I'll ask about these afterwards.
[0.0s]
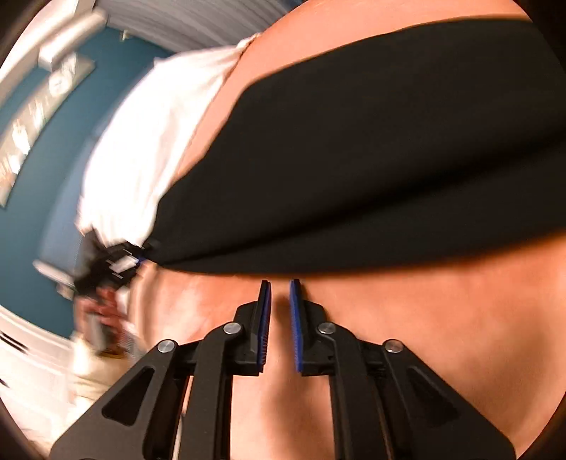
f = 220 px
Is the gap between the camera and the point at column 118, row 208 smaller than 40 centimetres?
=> No.
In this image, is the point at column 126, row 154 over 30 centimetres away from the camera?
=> Yes.
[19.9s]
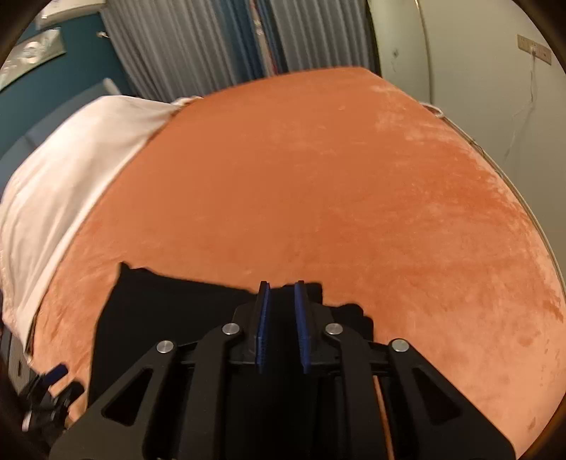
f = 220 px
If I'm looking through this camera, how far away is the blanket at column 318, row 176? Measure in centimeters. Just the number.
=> 39.4
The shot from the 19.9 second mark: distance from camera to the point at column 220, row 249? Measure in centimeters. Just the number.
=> 33.4
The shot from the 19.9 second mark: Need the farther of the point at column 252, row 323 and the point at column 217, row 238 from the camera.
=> point at column 217, row 238
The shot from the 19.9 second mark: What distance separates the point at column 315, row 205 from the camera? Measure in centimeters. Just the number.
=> 34.9
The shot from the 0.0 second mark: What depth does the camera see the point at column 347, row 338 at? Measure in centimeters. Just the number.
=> 7.2
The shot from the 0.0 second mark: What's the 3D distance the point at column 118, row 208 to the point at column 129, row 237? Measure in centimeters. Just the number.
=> 12.1
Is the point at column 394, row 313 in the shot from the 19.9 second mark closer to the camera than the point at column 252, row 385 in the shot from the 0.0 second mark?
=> No.
